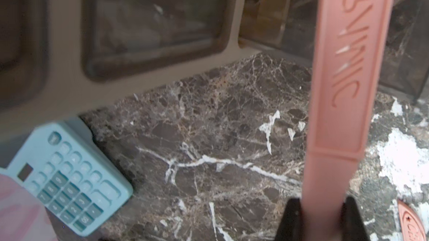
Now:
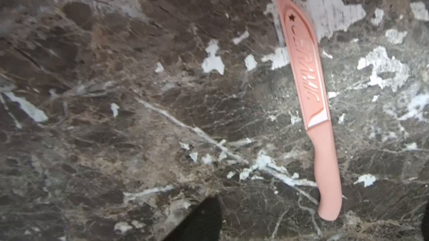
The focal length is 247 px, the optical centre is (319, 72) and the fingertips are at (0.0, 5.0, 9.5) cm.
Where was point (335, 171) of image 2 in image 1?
out of view
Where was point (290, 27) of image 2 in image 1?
[407, 225]
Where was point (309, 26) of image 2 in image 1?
[421, 226]
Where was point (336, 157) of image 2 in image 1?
out of view
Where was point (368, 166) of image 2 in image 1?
out of view
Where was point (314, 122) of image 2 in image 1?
out of view
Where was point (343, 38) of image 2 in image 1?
out of view
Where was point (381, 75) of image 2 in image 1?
out of view
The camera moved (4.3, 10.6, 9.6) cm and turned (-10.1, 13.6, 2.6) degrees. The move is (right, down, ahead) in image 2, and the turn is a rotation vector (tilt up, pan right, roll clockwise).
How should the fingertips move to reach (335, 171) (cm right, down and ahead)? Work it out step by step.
In image 1: out of view, so can't triangulate
Estimated depth ≈ 18.5 cm
Right of the camera ≈ 1.2 cm
Down from the camera ≈ 6.9 cm
From the fingertips = (right, down, depth) - fingertips = (1.2, 6.9, 18.5) - (0.0, 5.0, 9.5) = (1.2, 1.9, 9.0) cm
Is that point where the fingertips would close? no
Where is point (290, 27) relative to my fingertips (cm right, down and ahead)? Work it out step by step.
In image 1: (407, 225)
Lens distortion: small, but non-square pixels can throw off triangulation
Estimated depth ≈ 14.9 cm
Right of the camera ≈ -1.7 cm
Down from the camera ≈ -2.5 cm
From the fingertips = (right, down, depth) - fingertips = (-1.7, -2.5, 14.9) - (0.0, 5.0, 9.5) = (-1.7, -7.5, 5.4) cm
Is that point where the fingertips would close? no
